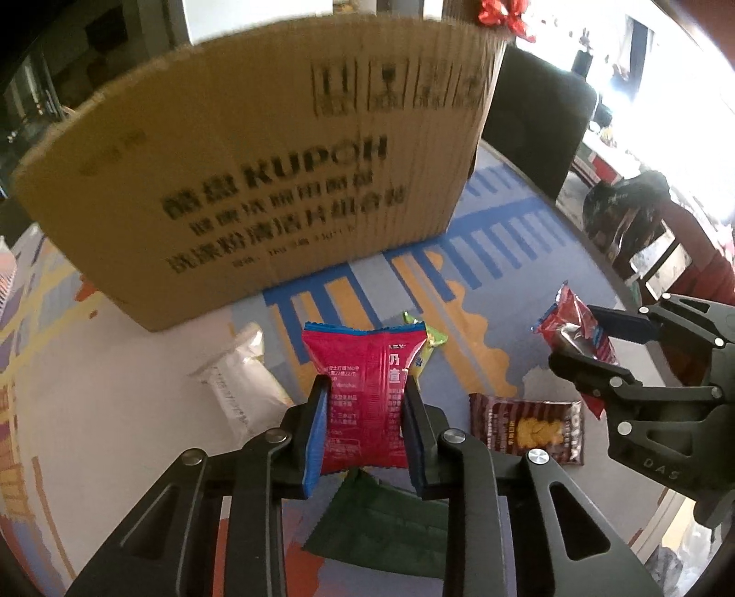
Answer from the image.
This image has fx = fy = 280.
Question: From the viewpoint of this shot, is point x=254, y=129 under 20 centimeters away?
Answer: Yes.

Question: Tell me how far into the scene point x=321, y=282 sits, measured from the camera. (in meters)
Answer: Looks like 0.183 meters.

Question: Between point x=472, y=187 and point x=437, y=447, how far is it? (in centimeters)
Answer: Roughly 24.0 centimeters in a straight line.

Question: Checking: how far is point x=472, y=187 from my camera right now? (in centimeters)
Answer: Somewhere near 23.5 centimeters.

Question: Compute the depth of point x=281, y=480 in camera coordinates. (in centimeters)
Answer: That's 6.2 centimeters.

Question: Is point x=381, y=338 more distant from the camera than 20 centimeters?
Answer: No.

